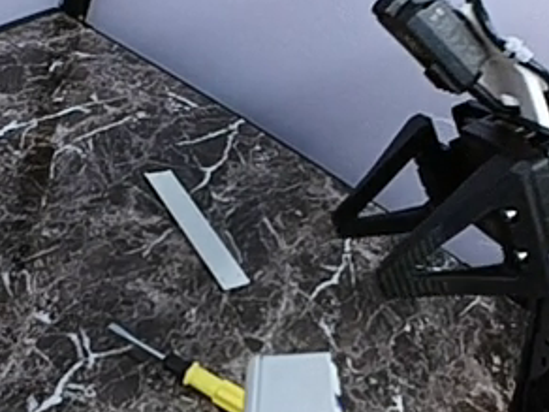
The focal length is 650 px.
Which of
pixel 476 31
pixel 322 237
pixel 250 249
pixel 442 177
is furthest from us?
pixel 322 237

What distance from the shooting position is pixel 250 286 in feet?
1.842

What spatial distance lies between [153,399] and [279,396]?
32.1 centimetres

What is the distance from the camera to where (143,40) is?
0.872 meters

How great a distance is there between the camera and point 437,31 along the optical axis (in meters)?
0.270

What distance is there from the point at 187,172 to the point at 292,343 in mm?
217

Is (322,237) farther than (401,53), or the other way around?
(401,53)

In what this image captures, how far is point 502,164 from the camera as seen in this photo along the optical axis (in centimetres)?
25.7

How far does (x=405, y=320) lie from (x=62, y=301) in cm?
32.6

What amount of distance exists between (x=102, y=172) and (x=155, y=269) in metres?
0.125

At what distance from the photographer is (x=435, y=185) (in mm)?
353

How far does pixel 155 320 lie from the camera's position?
491mm

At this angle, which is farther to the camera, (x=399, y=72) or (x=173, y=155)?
(x=399, y=72)

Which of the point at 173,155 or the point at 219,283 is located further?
the point at 173,155

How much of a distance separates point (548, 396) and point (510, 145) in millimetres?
398

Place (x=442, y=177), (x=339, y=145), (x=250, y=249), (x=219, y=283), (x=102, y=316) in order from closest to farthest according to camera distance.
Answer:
(x=442, y=177) → (x=102, y=316) → (x=219, y=283) → (x=250, y=249) → (x=339, y=145)

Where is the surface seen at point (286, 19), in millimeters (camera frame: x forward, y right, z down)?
(774, 14, -229)

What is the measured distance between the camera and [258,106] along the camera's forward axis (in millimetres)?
839

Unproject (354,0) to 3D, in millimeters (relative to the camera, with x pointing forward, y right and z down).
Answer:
(731, 92, -242)

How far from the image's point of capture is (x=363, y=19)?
2.413ft

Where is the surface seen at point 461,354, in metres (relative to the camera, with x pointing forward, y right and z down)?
(0.608, 0.186, 0.144)

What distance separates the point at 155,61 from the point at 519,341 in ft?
1.956

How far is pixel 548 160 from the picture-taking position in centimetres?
25.4
